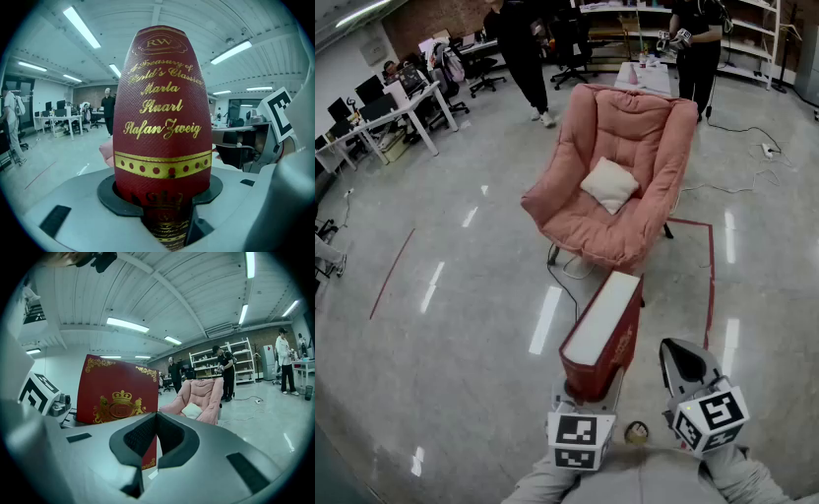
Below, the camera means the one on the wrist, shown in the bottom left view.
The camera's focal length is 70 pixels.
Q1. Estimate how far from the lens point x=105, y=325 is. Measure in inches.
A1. 68.5

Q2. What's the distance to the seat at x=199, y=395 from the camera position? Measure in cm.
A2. 94.8

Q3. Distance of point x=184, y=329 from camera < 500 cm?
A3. Yes.

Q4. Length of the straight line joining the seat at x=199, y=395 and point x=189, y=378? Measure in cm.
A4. 225.9

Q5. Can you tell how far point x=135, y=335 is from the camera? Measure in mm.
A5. 2533

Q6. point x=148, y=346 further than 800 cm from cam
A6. No.

